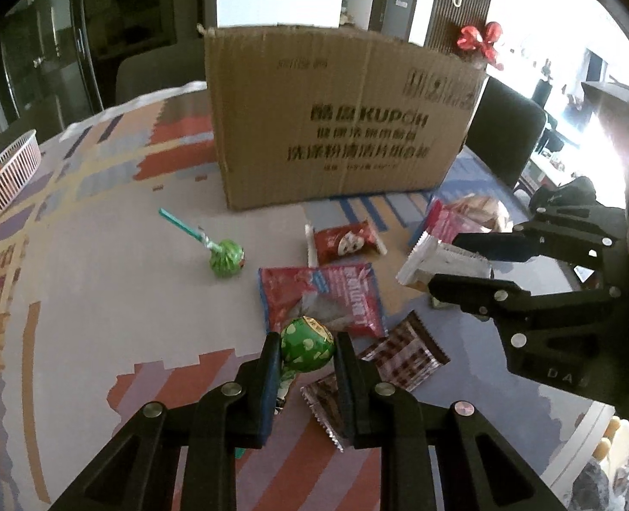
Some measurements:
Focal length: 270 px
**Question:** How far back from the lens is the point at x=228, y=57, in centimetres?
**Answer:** Depth: 11.8 cm.

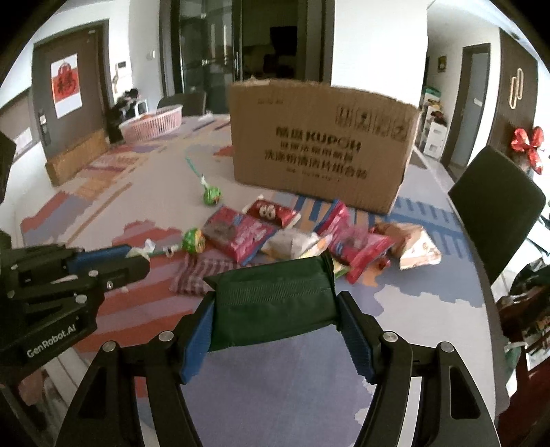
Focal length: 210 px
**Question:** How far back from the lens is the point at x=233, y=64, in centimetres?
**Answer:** Depth: 123.9 cm.

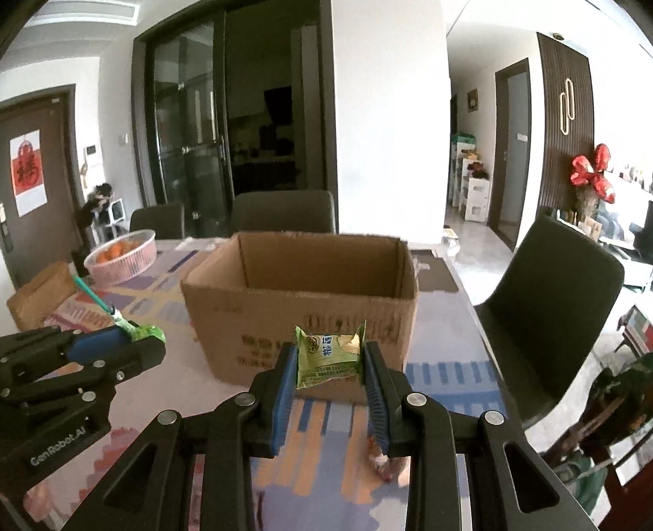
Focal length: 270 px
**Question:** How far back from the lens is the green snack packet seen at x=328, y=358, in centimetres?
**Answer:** Depth: 11.3 cm.

